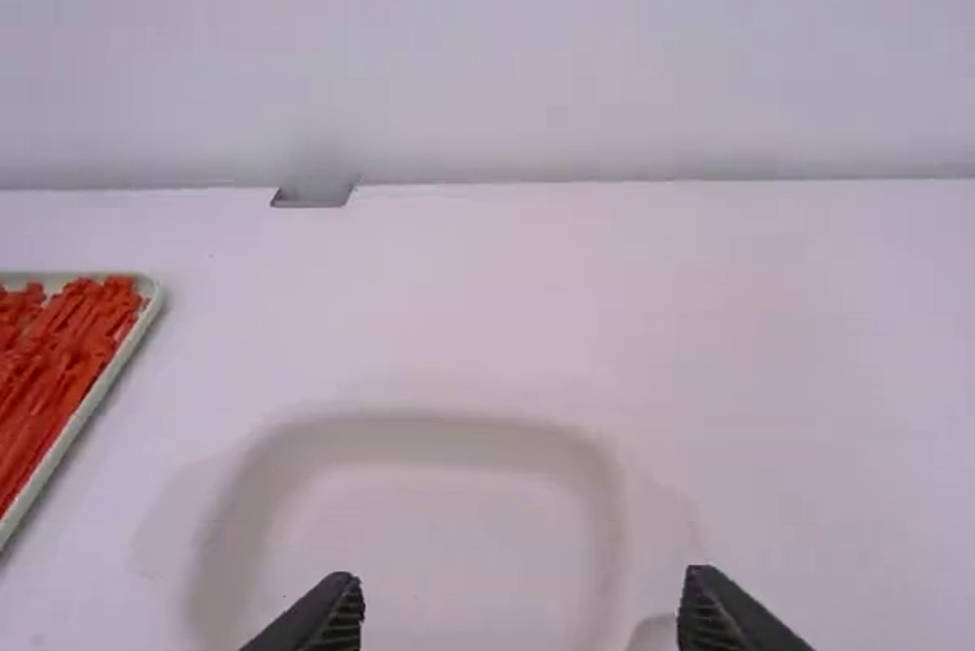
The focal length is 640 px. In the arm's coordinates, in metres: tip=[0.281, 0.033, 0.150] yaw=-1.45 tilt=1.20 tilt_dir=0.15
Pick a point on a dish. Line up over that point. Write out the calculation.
Dish: pixel (424, 528)
Going straight down, the gripper lands: below the image
Gap right in the image ≈ -0.062 m
Gap up in the image ≈ 0.115 m
Image right, in the arm's axes = (cos(yaw), sin(yaw)) = (cos(-1.45), sin(-1.45)) = (0.121, -0.993)
Image up, in the arm's axes = (-sin(yaw), cos(yaw)) = (0.993, 0.121)
Move = gap right × image right + gap up × image up = -0.062 × (0.121, -0.993) + 0.115 × (0.993, 0.121) = (0.107, 0.075) m
New position = tip + move = (0.281, 0.033) + (0.107, 0.075) = (0.388, 0.108) m
Length of the move = √(0.107² + 0.075²) = 0.131 m
Lined up before the move (within 0.02 m)? 0.131 ≥ 0.02, so no
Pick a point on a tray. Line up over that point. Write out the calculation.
Tray: pixel (119, 359)
Going straight down, the gripper lands: below the image
Gap right in the image ≈ -0.264 m
Gap up in the image ≈ 0.232 m
Image right, in the arm's axes = (cos(yaw), sin(yaw)) = (cos(-1.45), sin(-1.45)) = (0.121, -0.993)
Image up, in the arm's axes = (-sin(yaw), cos(yaw)) = (0.993, 0.121)
Move = gap right × image right + gap up × image up = -0.264 × (0.121, -0.993) + 0.232 × (0.993, 0.121) = (0.198, 0.290) m
New position = tip + move = (0.281, 0.033) + (0.198, 0.290) = (0.479, 0.323) m
Length of the move = √(0.198² + 0.290²) = 0.351 m
Lined up before the move (within 0.02 m)? 0.351 ≥ 0.02, so no
